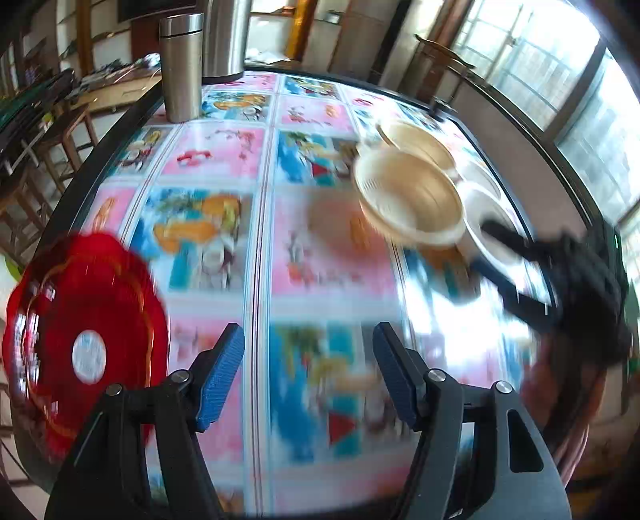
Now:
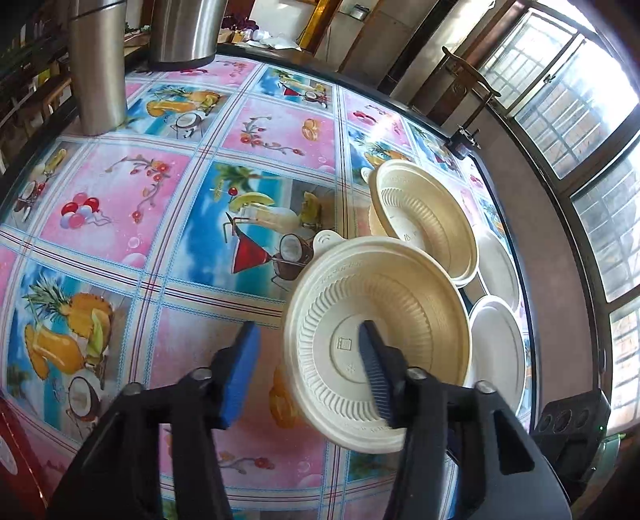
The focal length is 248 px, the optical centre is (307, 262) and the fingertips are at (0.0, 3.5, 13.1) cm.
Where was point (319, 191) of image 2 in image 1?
[349, 142]
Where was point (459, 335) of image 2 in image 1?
[453, 196]
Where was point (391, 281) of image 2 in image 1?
[404, 177]
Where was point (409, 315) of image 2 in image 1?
[419, 195]
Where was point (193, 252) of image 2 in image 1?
[286, 170]
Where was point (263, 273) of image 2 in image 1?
[330, 177]
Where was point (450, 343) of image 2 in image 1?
[449, 202]
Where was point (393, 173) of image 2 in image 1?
[391, 126]
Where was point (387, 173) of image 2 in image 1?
[388, 126]
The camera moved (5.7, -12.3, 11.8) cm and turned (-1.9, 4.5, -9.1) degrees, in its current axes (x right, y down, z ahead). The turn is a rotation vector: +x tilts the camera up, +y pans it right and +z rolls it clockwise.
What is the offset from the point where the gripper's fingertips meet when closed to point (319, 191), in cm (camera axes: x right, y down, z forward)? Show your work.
Match in image 1: (349, 142)
Lens distortion: too large to triangulate
Estimated depth ≈ 24.0 cm
Right of the camera ≈ 1.3 cm
Down from the camera ≈ -7.1 cm
Offset = (right, down, depth) − fingertips = (1.3, -7.1, 24.0) − (0.0, 3.5, 13.1) = (1.3, -10.6, 10.9) cm
If I closed now, would that point be between the fingertips? no
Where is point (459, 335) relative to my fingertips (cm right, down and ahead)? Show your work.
Match in image 1: (453, 196)
Lens distortion: too large to triangulate
Estimated depth ≈ 15.8 cm
Right of the camera ≈ 11.7 cm
Down from the camera ≈ 5.6 cm
Offset = (right, down, depth) − fingertips = (11.7, 5.6, 15.8) − (0.0, 3.5, 13.1) = (11.7, 2.1, 2.7) cm
If I closed now, would that point be between the fingertips? no
